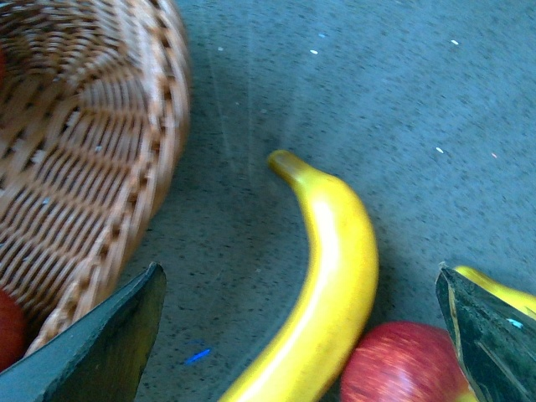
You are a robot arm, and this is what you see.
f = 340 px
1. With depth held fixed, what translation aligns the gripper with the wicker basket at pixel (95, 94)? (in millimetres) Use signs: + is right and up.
[-124, 23]
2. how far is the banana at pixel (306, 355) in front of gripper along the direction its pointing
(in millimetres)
35
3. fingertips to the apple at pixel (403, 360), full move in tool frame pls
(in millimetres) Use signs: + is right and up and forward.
[54, -70, 20]
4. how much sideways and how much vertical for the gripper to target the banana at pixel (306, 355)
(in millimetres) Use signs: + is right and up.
[11, -86]
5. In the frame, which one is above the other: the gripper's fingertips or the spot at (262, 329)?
the gripper's fingertips
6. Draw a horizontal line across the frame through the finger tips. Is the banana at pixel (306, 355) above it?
no
